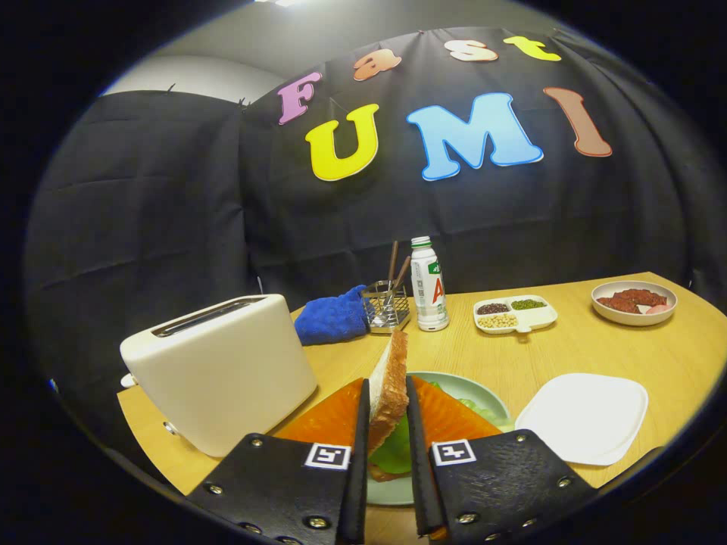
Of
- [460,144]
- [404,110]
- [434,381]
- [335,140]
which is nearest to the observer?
[434,381]

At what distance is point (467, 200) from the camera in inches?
24.34

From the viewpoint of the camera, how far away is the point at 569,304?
1.332ft

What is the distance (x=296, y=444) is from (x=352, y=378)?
0.30 meters

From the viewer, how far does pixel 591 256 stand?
0.48m

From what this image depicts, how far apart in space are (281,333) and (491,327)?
352mm

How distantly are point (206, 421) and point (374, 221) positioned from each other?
0.72 metres

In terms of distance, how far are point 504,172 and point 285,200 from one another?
2.543ft

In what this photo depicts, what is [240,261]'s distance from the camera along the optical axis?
3.437 feet

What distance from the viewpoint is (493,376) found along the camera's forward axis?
0.870ft

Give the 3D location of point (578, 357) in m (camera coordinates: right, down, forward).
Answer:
(0.298, 0.135, 0.228)

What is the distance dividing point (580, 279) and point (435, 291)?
0.48 meters

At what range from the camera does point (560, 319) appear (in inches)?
14.33

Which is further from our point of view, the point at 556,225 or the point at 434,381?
the point at 556,225

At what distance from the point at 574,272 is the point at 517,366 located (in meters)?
0.48

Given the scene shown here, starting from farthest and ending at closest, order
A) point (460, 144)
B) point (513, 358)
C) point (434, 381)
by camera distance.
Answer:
1. point (460, 144)
2. point (513, 358)
3. point (434, 381)

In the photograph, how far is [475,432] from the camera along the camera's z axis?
7.0 cm

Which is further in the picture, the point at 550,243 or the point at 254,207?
the point at 254,207

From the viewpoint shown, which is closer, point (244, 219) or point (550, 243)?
point (550, 243)

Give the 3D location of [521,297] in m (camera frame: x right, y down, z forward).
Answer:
(0.368, 0.066, 0.495)

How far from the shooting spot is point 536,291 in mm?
546

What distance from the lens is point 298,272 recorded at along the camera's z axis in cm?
94.4

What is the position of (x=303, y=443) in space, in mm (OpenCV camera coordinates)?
(-24, 68, 66)
